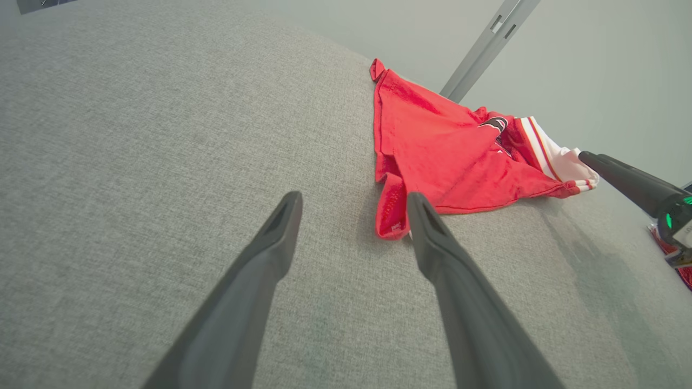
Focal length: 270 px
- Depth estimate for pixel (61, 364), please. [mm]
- about 97 millimeters
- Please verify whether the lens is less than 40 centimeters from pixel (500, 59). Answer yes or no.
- no
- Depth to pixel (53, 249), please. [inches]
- about 4.4 inches
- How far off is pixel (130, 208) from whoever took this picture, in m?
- about 0.133 meters
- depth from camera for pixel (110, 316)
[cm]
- about 10.9 centimeters
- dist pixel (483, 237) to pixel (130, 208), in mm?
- about 244 millimeters
